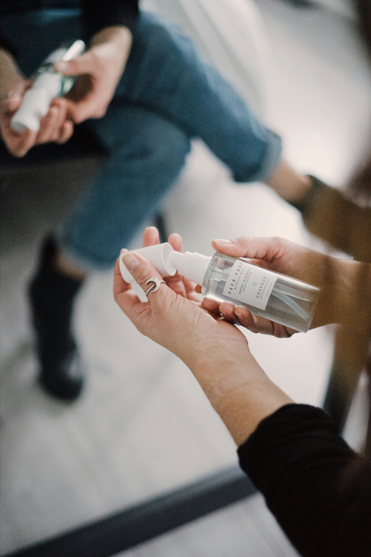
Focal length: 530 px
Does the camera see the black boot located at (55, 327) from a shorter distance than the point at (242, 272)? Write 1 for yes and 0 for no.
0
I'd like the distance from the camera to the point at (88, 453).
76.6 cm
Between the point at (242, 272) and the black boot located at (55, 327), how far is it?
47.2 cm
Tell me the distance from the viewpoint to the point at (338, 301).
42.3 cm
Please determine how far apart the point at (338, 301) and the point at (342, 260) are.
3.4 cm
